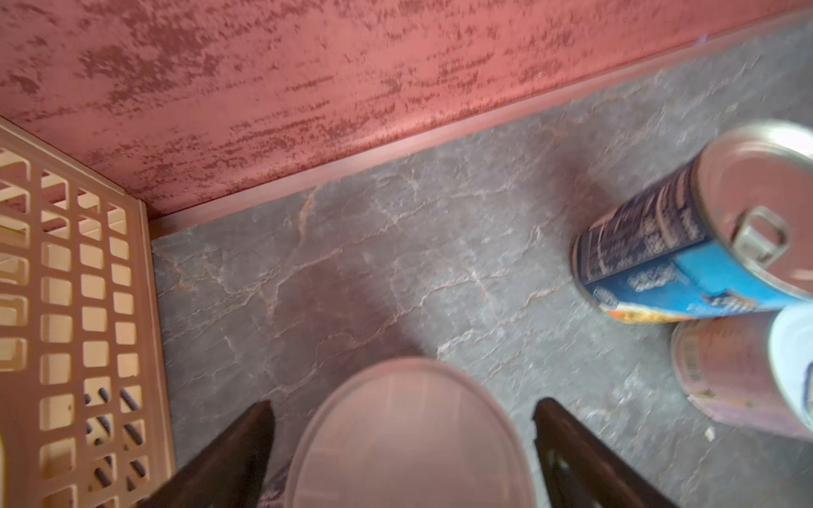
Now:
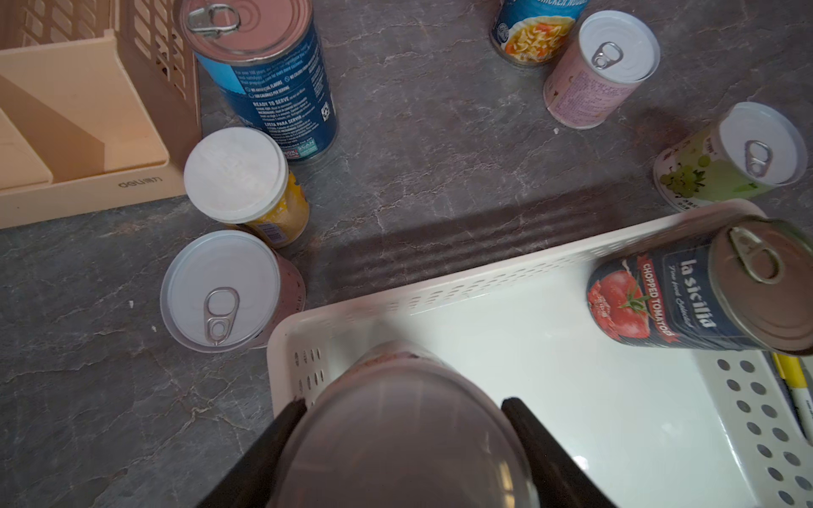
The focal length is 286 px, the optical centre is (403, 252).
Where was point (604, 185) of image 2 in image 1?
out of view
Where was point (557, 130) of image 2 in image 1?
[710, 432]
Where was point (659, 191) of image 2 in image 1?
out of view
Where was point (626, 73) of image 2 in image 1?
out of view
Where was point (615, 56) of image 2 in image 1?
out of view
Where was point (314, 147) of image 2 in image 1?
out of view
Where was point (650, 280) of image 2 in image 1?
out of view
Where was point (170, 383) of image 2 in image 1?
out of view
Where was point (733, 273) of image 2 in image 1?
out of view
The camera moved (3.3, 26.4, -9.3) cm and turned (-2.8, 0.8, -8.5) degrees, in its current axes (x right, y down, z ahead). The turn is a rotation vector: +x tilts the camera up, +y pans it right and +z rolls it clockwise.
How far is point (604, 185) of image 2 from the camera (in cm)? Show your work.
Same point in image 1: out of view, so can't triangulate
Depth: about 29.3 cm
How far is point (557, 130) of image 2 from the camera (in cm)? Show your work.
Same point in image 1: (710, 432)
Lens distortion: small, but non-square pixels can throw off triangulation
Depth: about 30.6 cm
